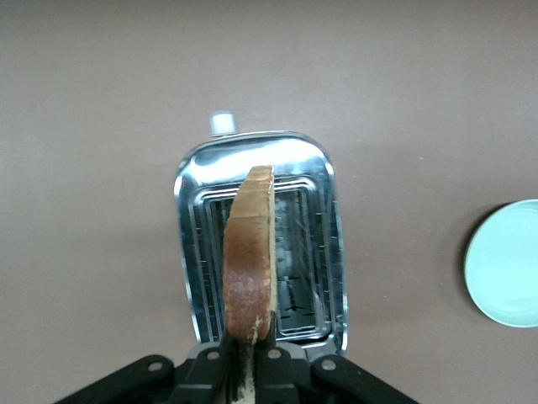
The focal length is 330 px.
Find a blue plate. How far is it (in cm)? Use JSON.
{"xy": [501, 258], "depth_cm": 50.1}
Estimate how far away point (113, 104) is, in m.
0.461
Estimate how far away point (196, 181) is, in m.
0.293
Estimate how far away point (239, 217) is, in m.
0.140
